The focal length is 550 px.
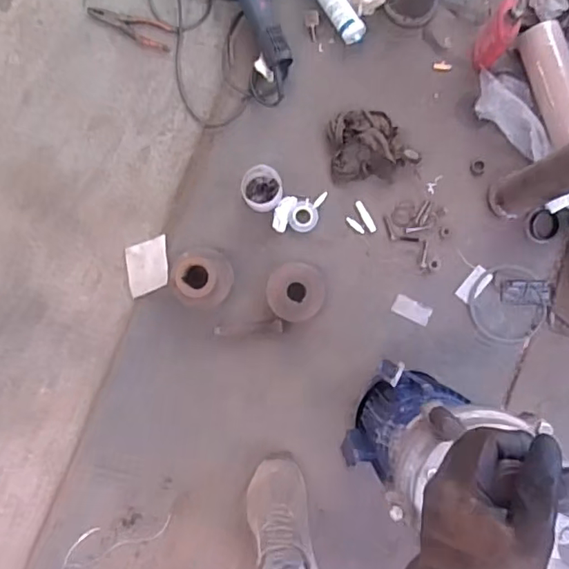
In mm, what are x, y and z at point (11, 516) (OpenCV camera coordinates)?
(-587, 499, 1181)

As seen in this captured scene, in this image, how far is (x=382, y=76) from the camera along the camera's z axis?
1.205 m

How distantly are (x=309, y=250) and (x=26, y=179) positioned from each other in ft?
2.084

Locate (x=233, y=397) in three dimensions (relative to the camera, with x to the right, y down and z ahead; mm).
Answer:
(-111, 243, 1185)

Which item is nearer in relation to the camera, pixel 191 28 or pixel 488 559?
pixel 488 559

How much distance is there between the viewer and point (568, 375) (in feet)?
3.851

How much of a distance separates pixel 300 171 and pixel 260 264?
214 mm

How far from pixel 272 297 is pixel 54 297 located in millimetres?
477

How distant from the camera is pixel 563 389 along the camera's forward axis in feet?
3.836

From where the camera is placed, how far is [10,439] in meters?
1.187

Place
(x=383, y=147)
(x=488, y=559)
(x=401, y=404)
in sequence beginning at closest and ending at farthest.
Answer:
(x=488, y=559) < (x=401, y=404) < (x=383, y=147)

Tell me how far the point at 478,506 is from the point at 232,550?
935mm

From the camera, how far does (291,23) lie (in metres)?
1.179

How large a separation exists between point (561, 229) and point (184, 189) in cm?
80.9

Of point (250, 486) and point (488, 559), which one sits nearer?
point (488, 559)

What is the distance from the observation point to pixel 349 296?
118.2 cm

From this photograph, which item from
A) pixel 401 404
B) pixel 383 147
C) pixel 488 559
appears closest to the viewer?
pixel 488 559

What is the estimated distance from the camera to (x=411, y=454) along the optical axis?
2.200 feet

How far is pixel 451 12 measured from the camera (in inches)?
48.25

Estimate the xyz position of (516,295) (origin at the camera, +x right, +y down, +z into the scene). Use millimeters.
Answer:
(496, 23, 1174)

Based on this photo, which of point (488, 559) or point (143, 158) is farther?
point (143, 158)

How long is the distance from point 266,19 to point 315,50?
12.1 cm

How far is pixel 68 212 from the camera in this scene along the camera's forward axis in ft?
3.922
